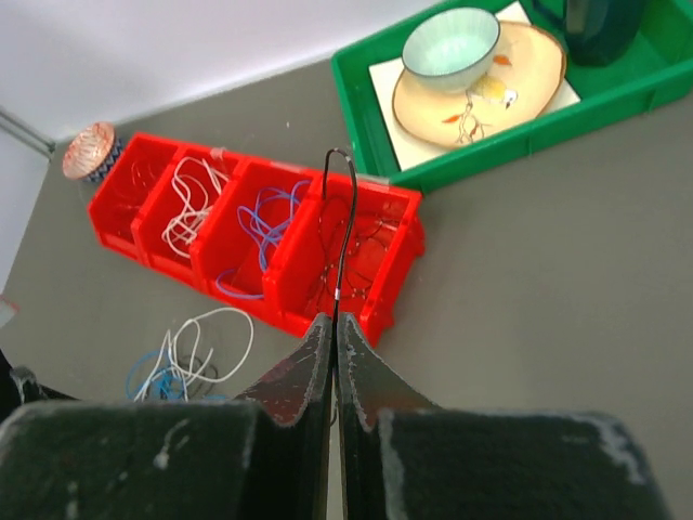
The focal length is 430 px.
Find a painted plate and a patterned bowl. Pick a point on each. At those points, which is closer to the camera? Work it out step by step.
Painted plate: pixel (513, 92), depth: about 49.7 cm
Patterned bowl: pixel (94, 151), depth: about 74.6 cm
Compare the depths: 49.7 < 74.6
Closer: painted plate
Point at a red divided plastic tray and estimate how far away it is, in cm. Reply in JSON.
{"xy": [283, 286], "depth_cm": 45.7}
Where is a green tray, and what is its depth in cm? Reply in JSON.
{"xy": [661, 54], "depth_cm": 47.0}
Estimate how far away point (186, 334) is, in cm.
56.2
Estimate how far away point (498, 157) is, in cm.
47.7
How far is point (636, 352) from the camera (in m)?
0.374
